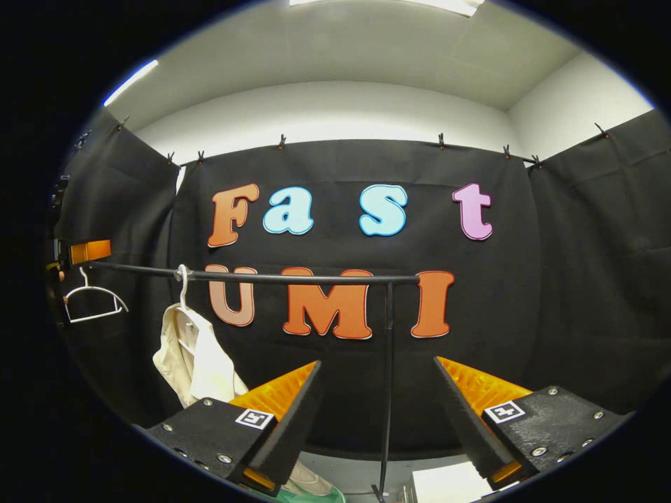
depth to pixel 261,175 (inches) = 42
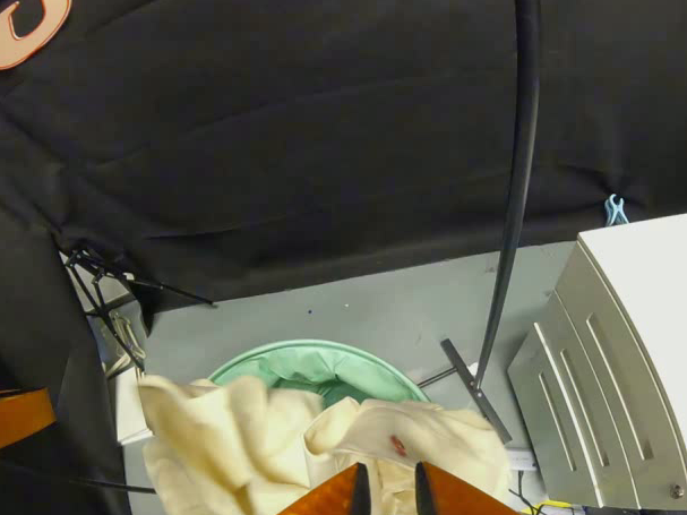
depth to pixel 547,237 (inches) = 45
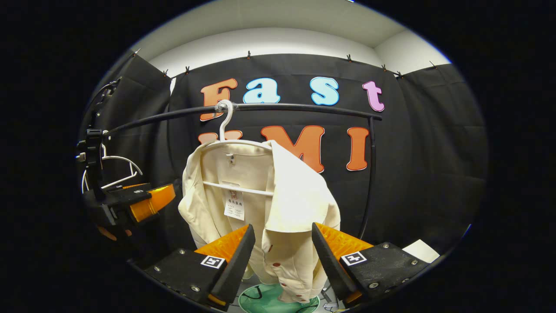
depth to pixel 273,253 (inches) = 7
